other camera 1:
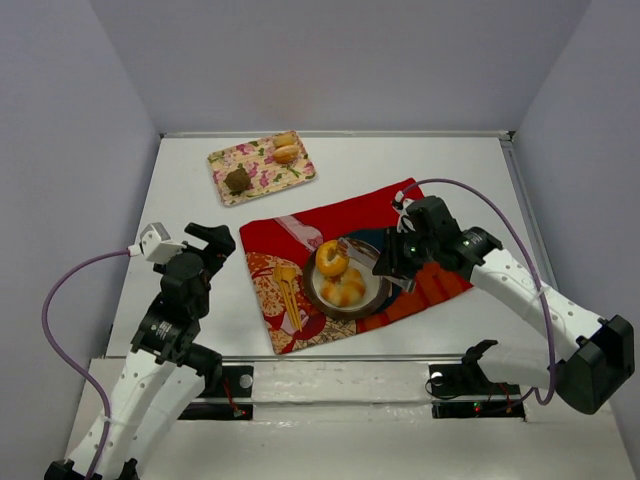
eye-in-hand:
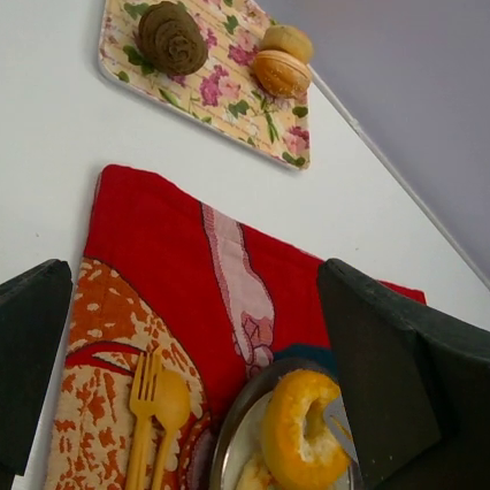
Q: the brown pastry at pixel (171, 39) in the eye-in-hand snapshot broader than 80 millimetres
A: no
